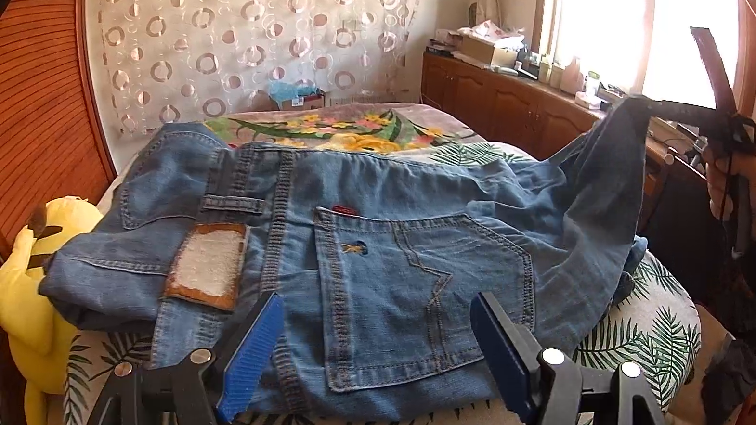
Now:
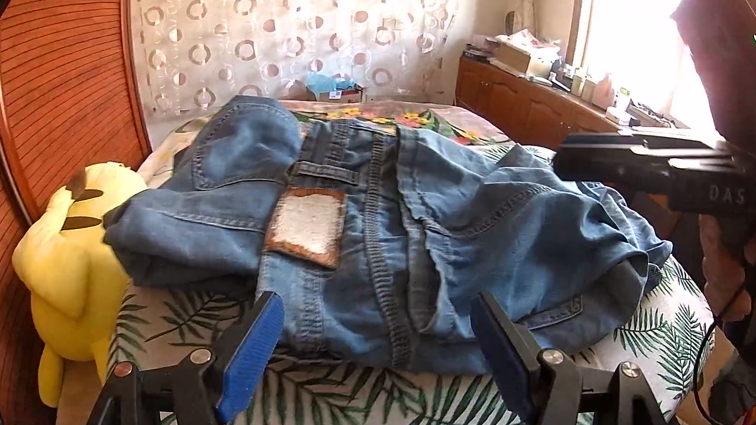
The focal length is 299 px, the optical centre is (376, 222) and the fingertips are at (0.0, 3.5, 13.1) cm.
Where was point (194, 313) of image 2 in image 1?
[126, 352]
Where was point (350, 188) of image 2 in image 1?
[255, 218]
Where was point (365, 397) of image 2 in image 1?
out of view
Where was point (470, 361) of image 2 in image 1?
[378, 406]
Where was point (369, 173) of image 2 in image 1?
[275, 198]
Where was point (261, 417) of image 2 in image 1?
out of view
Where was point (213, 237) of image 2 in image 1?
[121, 284]
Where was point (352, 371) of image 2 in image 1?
[259, 414]
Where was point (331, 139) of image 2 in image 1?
[235, 167]
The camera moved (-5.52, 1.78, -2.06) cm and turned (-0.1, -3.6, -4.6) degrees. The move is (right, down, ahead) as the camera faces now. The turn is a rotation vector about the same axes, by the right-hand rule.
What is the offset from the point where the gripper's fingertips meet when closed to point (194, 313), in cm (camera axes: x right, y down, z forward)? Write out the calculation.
Same point in image 1: (126, 352)
Lens distortion: too large to triangulate
Depth ≈ 18.5 cm
Right of the camera ≈ -13.5 cm
Down from the camera ≈ 6.8 cm
Offset = (right, down, depth) - fingertips = (-13.5, 6.8, 18.5) - (0.0, 3.5, 13.1) = (-13.5, 3.3, 5.4) cm
Between the fingers? no
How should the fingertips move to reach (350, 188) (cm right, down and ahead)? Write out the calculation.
Same point in image 1: (255, 218)
Lens distortion: too large to triangulate
Depth ≈ 23.0 cm
Right of the camera = (x - centre x) · depth / focal length = (350 - 376) · 23.0 / 299 = -2.0 cm
Down from the camera = (y - centre y) · depth / focal length = (188 - 222) · 23.0 / 299 = -2.6 cm
Offset = (right, down, depth) - fingertips = (-2.0, -2.6, 23.0) - (0.0, 3.5, 13.1) = (-2.0, -6.1, 9.9) cm
Between the fingers? no
